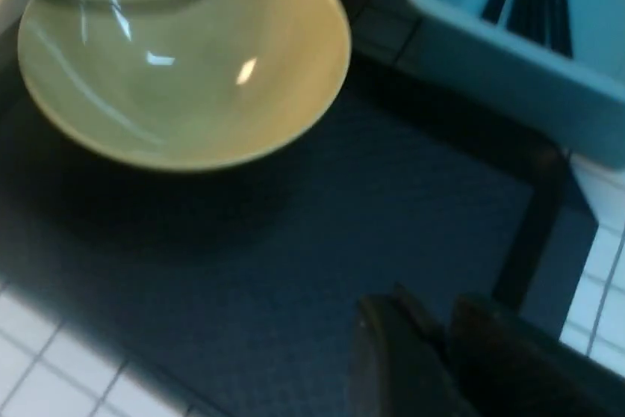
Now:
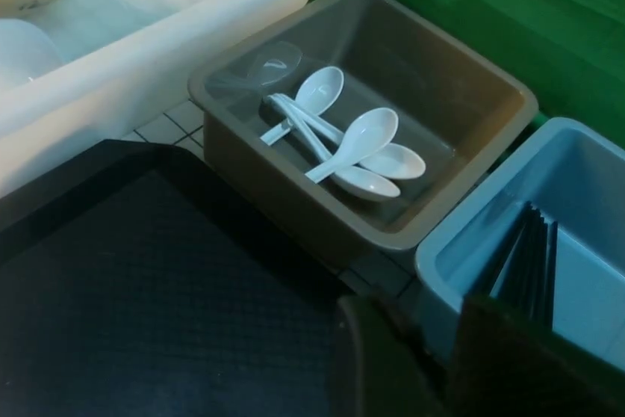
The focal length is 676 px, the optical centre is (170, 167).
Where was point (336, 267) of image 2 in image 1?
hidden
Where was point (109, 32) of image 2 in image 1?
out of view
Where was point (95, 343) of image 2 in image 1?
[108, 166]
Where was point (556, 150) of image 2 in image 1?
out of view
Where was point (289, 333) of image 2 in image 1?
hidden
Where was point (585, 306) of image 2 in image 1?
[605, 6]
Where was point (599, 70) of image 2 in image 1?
out of view
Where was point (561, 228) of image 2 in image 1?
out of view
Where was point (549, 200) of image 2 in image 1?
out of view
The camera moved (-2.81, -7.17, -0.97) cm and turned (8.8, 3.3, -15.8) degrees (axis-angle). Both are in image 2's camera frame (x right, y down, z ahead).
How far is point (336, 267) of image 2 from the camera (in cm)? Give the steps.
Match in image 1: hidden, so can't triangulate
Depth by eye ≈ 58.5 cm
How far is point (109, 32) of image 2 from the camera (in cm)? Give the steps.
Match in image 1: out of view, so can't triangulate
Depth by eye ≈ 73.6 cm
